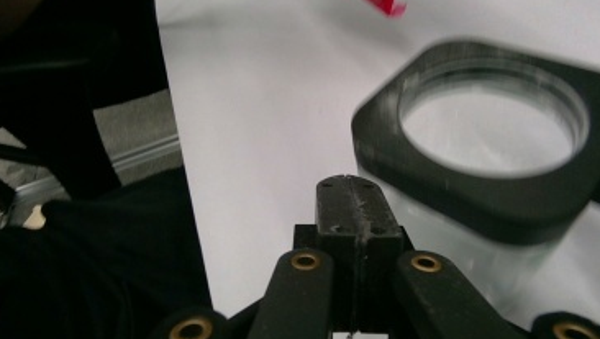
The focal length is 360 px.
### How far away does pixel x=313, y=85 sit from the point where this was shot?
around 27.4cm

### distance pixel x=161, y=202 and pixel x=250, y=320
around 30.6cm

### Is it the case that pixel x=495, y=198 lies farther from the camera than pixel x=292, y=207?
nope

